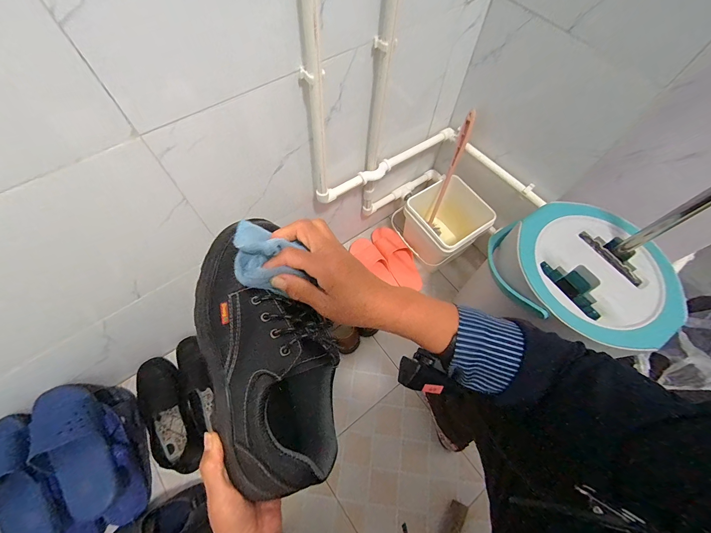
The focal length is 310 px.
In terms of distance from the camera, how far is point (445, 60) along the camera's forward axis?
25.66 inches

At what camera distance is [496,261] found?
0.619 meters

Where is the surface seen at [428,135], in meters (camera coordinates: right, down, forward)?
(0.195, -0.353, 0.826)

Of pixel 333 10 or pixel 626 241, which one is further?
pixel 626 241

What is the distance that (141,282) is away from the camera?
2.944 feet

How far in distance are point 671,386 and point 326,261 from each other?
77.6 centimetres

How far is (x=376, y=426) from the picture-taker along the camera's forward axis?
2.531ft

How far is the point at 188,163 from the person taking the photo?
46.6cm

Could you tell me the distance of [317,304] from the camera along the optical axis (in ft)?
0.996

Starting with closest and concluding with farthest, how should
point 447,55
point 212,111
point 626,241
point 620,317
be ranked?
point 212,111 < point 620,317 < point 626,241 < point 447,55

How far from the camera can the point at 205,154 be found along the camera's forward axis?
1.562 feet

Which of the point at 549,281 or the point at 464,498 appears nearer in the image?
the point at 549,281

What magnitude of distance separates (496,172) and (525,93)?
175mm

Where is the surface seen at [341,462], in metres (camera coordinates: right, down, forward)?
(-0.032, 0.465, 0.730)

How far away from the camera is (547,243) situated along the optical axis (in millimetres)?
543

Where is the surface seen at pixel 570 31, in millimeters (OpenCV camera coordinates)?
(365, -398, 520)

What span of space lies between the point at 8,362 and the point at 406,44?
1119mm

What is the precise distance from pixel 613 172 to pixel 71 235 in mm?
1260

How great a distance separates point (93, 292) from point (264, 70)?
2.486 feet

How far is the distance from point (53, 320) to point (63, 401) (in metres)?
0.252

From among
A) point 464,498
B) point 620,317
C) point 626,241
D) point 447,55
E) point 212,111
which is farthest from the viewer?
point 464,498

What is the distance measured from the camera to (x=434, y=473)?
0.737 meters

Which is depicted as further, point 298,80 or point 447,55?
point 447,55
